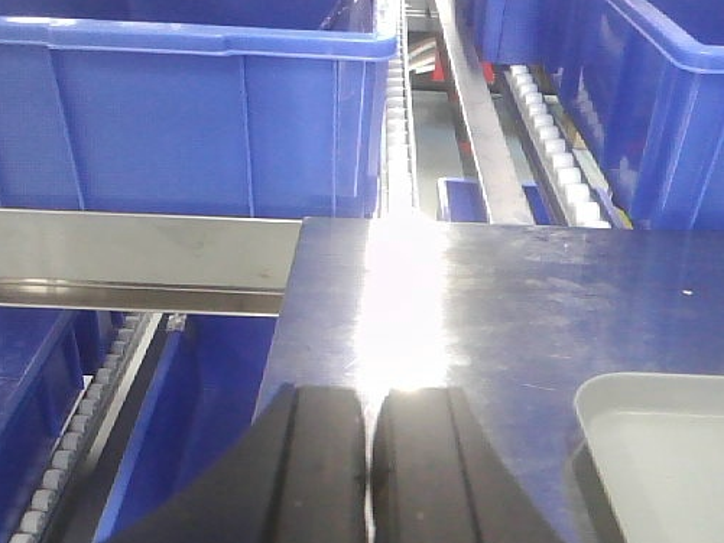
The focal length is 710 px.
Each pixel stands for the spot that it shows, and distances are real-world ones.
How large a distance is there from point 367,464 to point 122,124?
478 millimetres

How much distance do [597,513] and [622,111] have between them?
16.06 inches

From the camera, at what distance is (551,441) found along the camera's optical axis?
0.330 metres

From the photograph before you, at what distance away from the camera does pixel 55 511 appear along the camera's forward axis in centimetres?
98.3

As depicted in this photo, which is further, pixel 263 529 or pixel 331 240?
pixel 331 240

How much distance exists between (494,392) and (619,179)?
0.323m

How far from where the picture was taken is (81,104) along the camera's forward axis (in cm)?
51.6

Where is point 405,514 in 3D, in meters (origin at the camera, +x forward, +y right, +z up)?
(0.084, 0.005, -0.029)

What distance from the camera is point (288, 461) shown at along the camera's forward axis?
0.096 metres

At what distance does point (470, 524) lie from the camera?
8.3cm

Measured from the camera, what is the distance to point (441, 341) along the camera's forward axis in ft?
1.311

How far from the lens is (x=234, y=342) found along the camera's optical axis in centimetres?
110.7

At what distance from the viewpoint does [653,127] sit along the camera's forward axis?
0.540 meters

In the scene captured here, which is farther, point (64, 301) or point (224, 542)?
point (64, 301)

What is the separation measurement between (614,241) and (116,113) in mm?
375

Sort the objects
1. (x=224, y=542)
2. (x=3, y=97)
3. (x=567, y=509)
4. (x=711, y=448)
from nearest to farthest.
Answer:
(x=224, y=542) → (x=567, y=509) → (x=711, y=448) → (x=3, y=97)

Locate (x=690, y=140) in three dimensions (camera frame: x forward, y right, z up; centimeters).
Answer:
(51.7, 23.4, 9.4)

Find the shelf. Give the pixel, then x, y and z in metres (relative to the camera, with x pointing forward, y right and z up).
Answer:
(107, 259), at (0.591, -0.210, 0.010)
